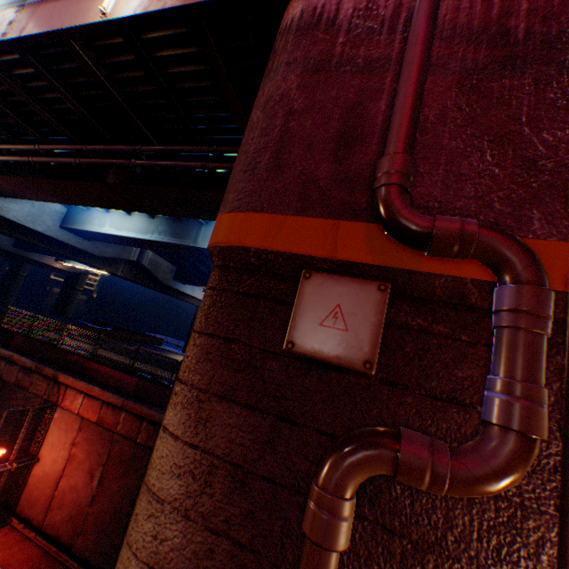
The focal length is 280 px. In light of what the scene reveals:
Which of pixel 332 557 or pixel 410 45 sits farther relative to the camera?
pixel 410 45

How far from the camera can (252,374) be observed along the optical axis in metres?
2.11

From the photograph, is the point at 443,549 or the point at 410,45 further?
the point at 410,45

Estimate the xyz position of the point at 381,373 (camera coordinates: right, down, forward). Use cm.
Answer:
(64, 59, 187)

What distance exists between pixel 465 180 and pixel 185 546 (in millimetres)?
3168

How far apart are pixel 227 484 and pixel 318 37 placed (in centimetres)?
397

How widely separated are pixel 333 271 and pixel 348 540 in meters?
1.57

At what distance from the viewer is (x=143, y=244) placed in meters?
17.2

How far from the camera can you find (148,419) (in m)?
12.1

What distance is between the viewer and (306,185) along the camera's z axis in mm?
2375

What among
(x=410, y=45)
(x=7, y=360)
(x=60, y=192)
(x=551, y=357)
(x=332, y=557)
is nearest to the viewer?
(x=332, y=557)

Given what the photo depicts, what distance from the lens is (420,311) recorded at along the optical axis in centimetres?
191

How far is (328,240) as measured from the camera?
7.15 ft

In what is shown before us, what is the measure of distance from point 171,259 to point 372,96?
2773 cm

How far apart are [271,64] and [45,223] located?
66.6 ft

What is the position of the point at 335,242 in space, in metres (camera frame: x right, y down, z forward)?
(0.39, -0.32, 2.16)

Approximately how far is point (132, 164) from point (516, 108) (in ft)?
32.2

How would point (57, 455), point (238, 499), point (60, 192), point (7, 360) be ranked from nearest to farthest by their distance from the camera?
point (238, 499)
point (60, 192)
point (57, 455)
point (7, 360)

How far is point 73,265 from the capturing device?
42.0 meters

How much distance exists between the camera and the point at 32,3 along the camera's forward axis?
6918 mm

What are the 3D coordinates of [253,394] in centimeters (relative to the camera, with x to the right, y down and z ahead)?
(-22, 80, 207)

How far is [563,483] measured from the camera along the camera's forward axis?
4.29 feet
